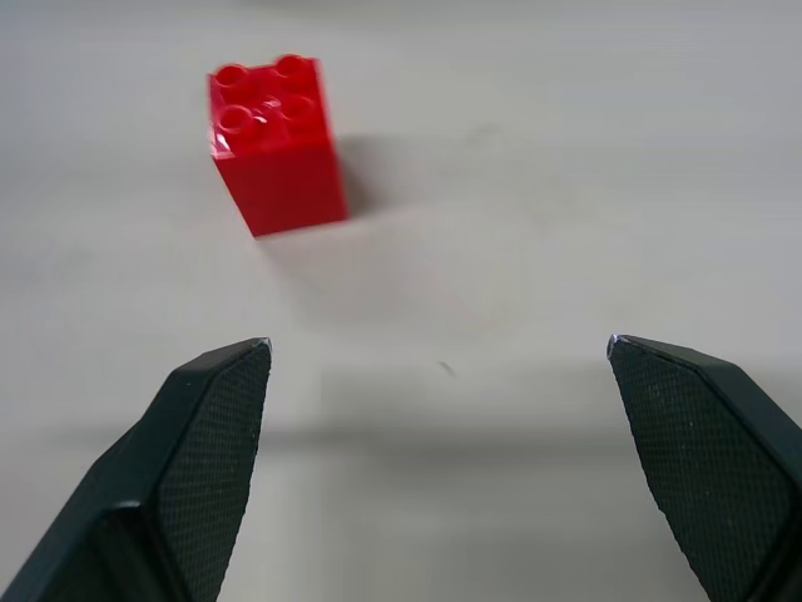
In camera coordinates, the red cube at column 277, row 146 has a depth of 0.130 m.
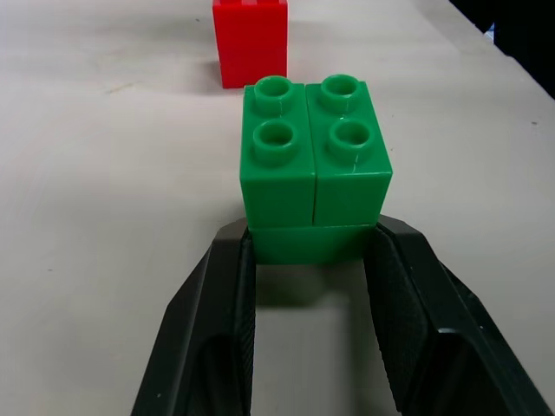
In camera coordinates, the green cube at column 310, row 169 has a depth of 0.074 m.
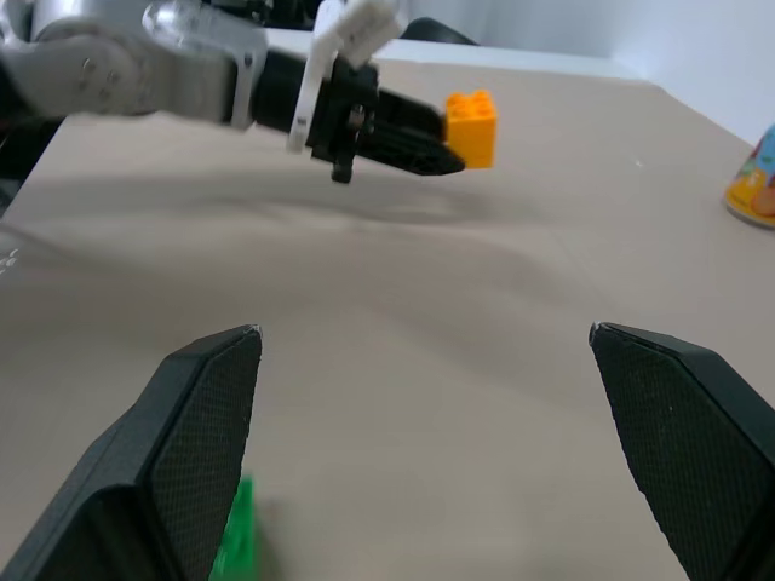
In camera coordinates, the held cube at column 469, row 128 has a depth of 0.332 m.
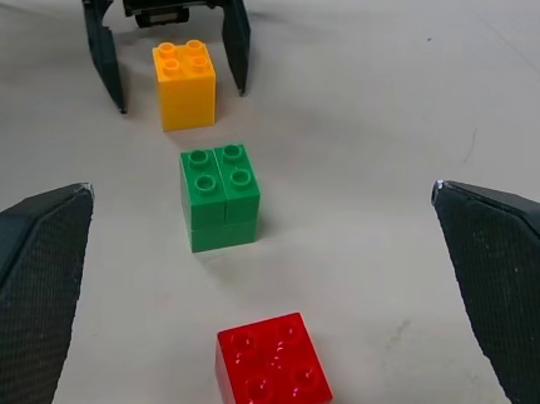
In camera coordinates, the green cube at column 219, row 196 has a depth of 0.211 m.
